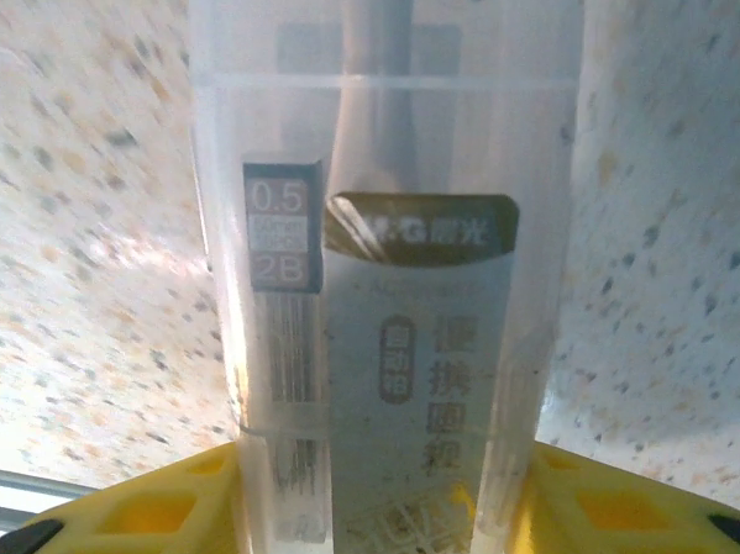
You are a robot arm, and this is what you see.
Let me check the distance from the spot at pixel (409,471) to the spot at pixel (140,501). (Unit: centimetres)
Roughly 4.0 centimetres.

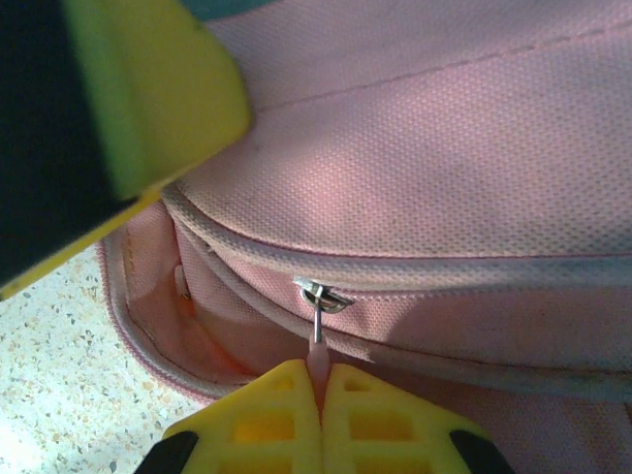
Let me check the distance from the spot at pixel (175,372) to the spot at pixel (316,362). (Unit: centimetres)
Roughly 4.8 centimetres.

